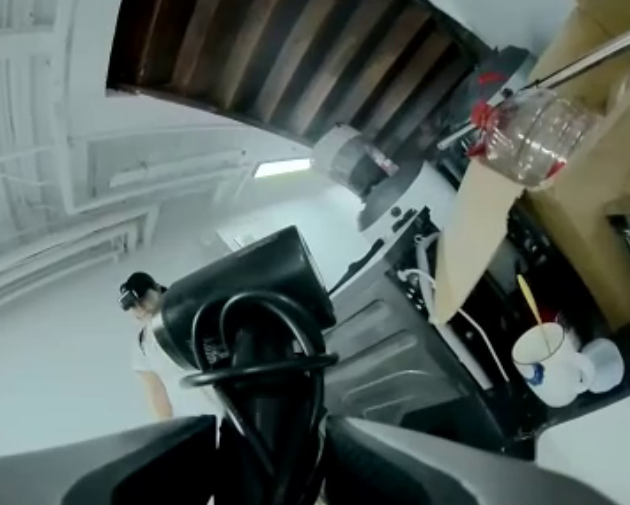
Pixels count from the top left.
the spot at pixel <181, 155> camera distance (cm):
205.0
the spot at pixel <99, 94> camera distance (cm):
105.3
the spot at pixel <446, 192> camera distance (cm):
129.6
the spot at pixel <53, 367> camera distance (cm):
114.3
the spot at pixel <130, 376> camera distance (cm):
142.8
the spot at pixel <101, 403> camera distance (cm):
121.1
